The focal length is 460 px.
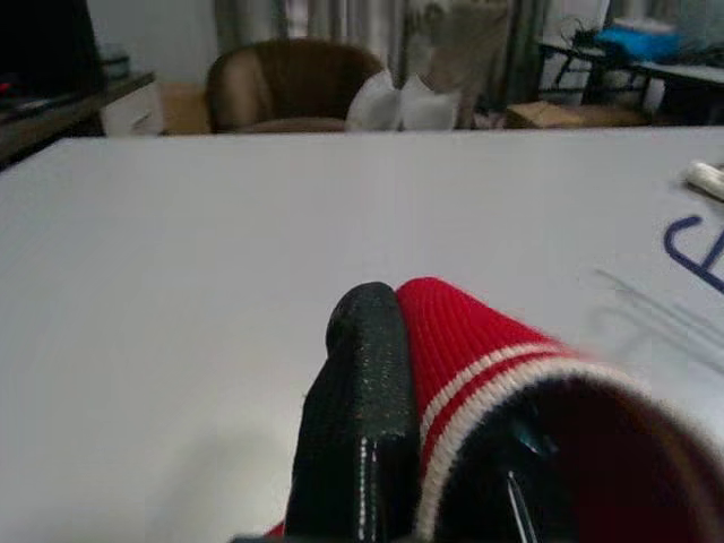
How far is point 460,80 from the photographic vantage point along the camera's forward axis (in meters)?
1.30

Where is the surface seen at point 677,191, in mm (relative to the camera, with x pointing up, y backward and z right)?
(94, -523, 355)

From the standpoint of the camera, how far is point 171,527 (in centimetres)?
18.7

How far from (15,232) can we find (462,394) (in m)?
0.47

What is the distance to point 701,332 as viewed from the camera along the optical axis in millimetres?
306

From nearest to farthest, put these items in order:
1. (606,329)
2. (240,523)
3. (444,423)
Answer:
(444,423)
(240,523)
(606,329)

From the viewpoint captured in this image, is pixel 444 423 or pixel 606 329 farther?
pixel 606 329

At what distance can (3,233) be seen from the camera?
40.1 centimetres

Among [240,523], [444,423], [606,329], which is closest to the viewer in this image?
[444,423]

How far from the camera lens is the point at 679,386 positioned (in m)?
0.26

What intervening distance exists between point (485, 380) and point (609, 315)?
30.3cm

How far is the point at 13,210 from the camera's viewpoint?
43.9cm

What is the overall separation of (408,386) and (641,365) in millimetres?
273

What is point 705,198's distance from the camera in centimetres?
50.5

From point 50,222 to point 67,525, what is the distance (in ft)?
1.06

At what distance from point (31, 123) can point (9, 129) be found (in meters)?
0.05

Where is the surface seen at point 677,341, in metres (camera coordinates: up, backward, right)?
(-0.044, -0.298, 0.202)

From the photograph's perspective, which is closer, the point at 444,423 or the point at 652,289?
the point at 444,423

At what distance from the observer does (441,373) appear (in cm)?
6.2

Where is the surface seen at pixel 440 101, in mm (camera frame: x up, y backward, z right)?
(483, -1285, 206)

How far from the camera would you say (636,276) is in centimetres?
36.1

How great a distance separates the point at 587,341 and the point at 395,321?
26.5 cm

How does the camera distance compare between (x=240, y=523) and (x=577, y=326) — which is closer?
(x=240, y=523)
